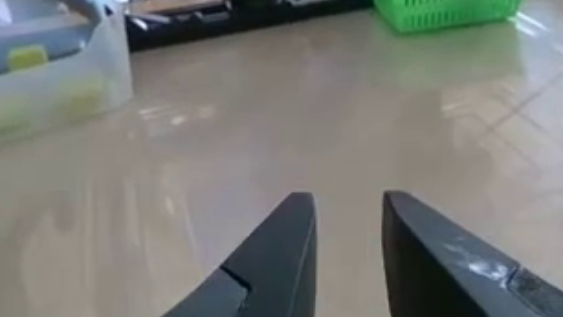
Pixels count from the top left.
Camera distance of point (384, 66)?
Approximately 52.4 cm.
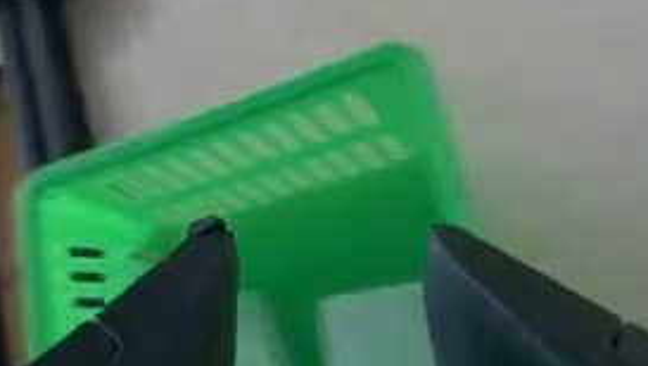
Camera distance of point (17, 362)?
Approximately 27.8 cm.
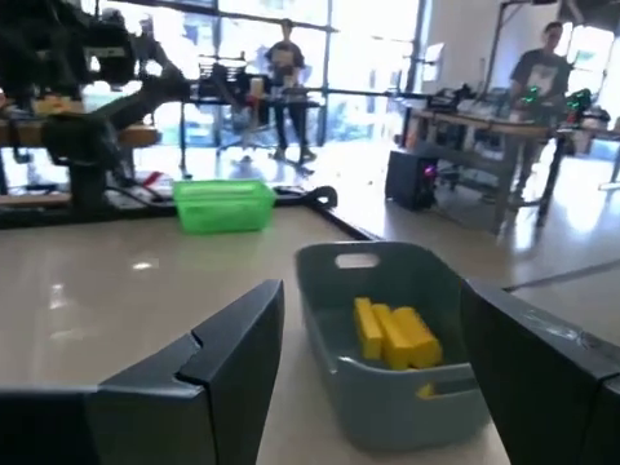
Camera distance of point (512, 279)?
Approximately 245.6 cm.
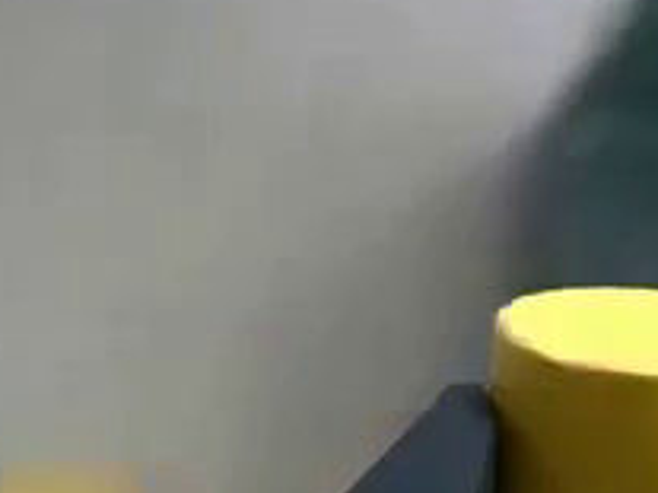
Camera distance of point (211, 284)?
Approximately 25.5 cm.
